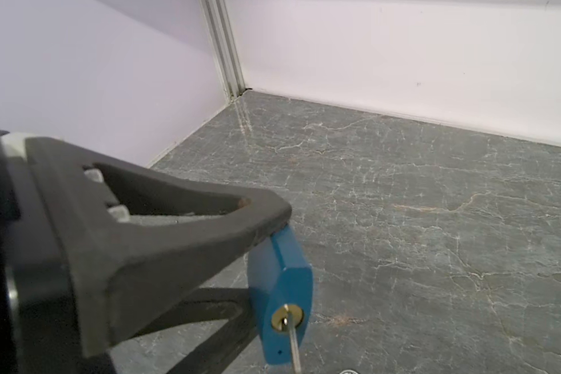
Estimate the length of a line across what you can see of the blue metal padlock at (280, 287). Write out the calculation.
True size ≈ 4.0 cm
Edge pixels: (274, 234), (290, 361)
Apparent size = √((290 - 274)² + (361 - 234)²) = 128 px
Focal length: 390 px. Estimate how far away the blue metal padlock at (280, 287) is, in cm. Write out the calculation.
Depth = focal length · true size / apparent size = 390 · 4.0 / 128 = 12.2 cm
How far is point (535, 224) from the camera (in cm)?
44.2
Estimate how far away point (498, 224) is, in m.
0.450
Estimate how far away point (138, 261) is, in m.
0.077
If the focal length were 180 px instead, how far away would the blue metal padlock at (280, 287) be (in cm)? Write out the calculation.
Depth = focal length · true size / apparent size = 180 · 4.0 / 128 = 5.6 cm
